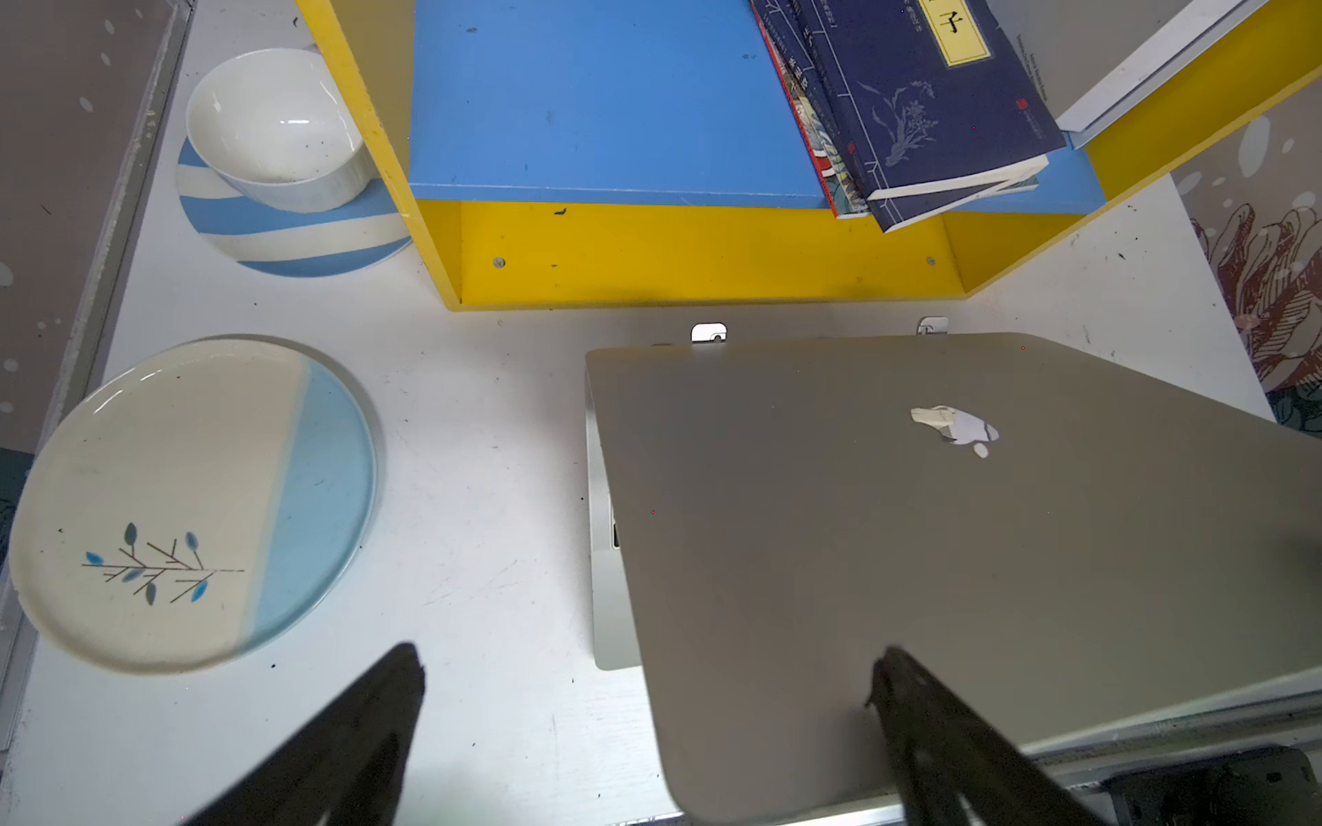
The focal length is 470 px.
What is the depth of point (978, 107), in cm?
30.1
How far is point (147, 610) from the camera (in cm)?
29.6
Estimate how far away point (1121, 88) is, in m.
0.315
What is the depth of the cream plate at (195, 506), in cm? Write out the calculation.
True size: about 20.4 cm
Edge pixels: (110, 381), (273, 636)
Size in the image = sqrt((273 - 110)^2 + (636 - 381)^2) = 303 px
Distance = focal length * true size / size in the image = 470 * 20.4 / 303 = 31.6 cm
